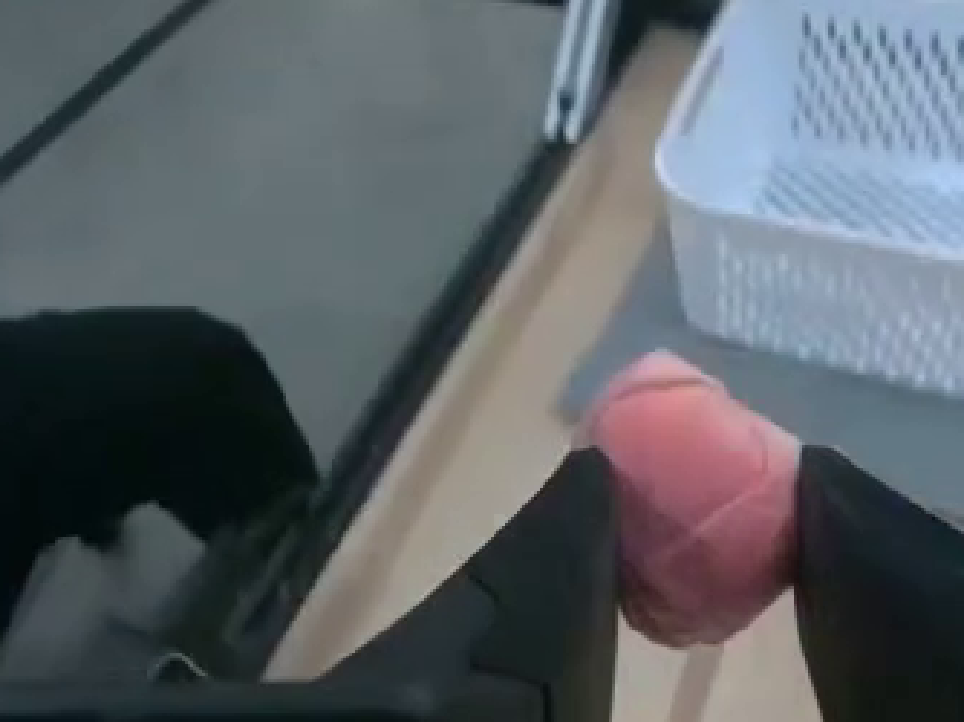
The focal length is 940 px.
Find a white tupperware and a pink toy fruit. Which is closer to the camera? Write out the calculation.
White tupperware: pixel (956, 189), depth ≈ 42.4 cm
Pink toy fruit: pixel (694, 501), depth ≈ 9.6 cm
Depths: 9.6 < 42.4
Closer to the camera: pink toy fruit
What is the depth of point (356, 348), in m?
1.415
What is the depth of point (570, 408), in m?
0.365
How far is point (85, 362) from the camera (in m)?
0.711
